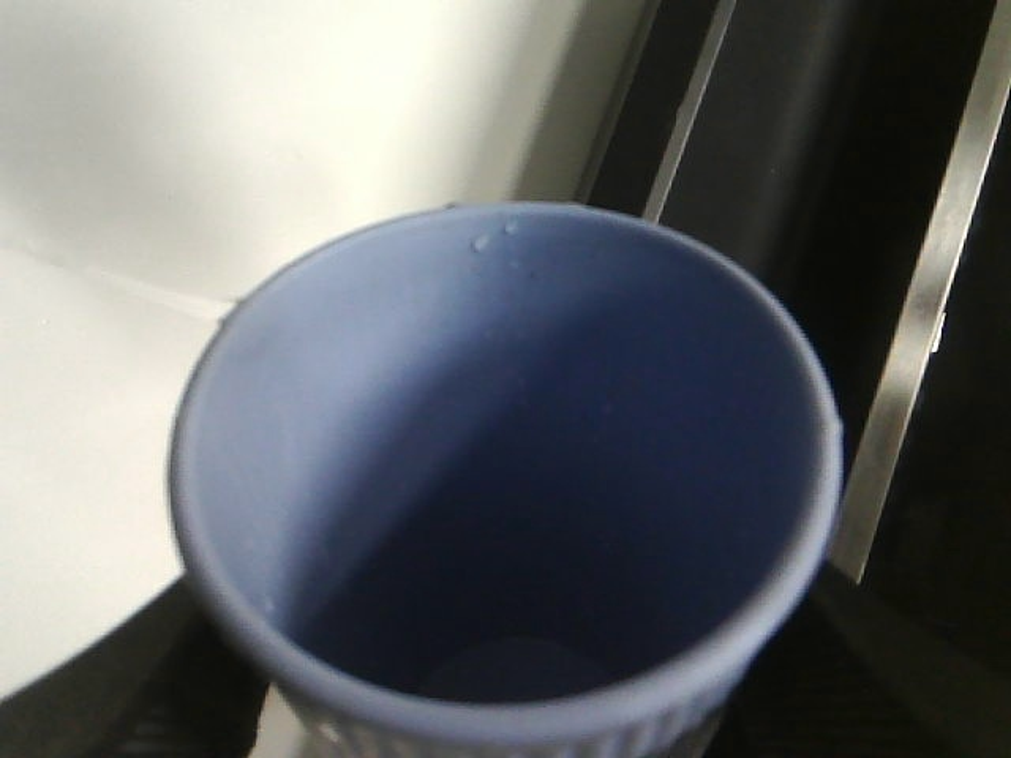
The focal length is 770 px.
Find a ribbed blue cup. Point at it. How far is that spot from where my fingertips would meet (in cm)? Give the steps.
Where the fingertips would meet: at (516, 572), depth ~ 11.7 cm
Ribbed blue cup: at (507, 476), depth ~ 14.2 cm
Forward = object depth - fingertip depth = 14.2 - 11.7 = 2.5 cm
Right of the fingertips ~ -0.1 cm
Down from the fingertips ~ -1.1 cm
Straight-line distance = sqrt(forward**2 + right**2 + down**2) = sqrt(2.5**2 + (-0.1)**2 + (-1.1)**2) = 2.7 cm
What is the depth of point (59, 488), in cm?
33.6
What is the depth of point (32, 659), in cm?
33.4
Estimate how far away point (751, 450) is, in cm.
10.1
